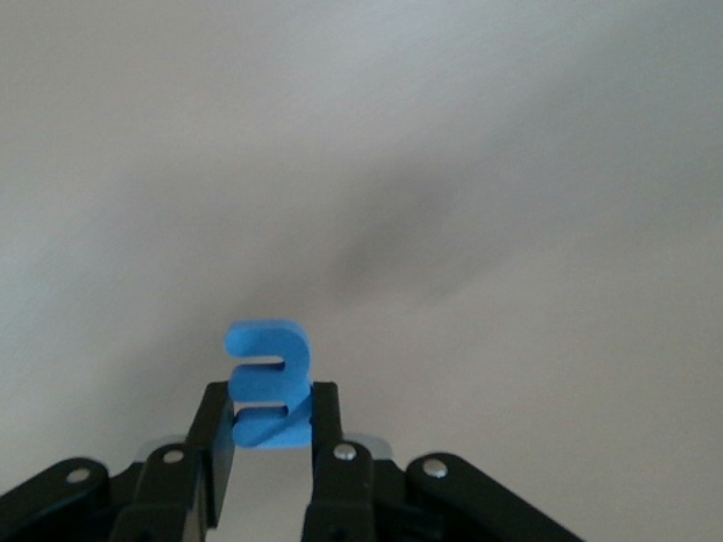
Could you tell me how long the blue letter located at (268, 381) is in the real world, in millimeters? Around 36 mm, longest side.
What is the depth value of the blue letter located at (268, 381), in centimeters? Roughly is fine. The camera is 15 cm from the blue letter located at (268, 381).
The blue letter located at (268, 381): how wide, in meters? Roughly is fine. Probably around 0.02 m.
